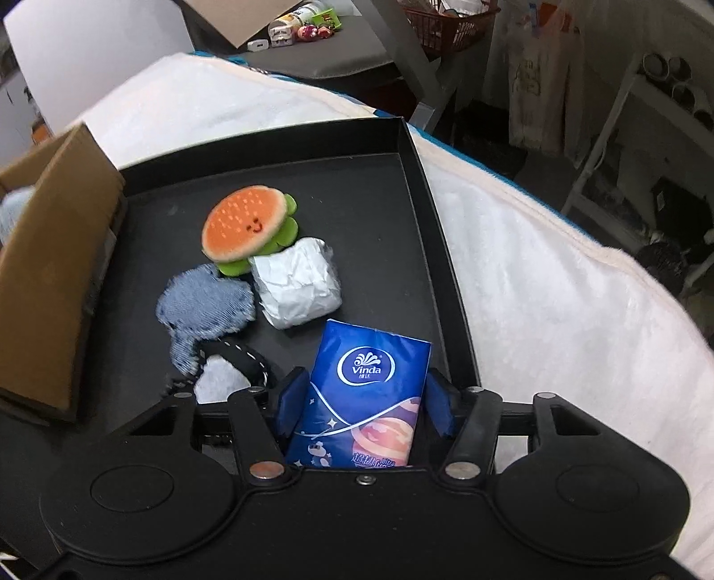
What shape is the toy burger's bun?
The bun is round.
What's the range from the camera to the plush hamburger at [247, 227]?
17.5 centimeters from the camera.
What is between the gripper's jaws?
A blue Vinda tissue pack is between the gripper's jaws.
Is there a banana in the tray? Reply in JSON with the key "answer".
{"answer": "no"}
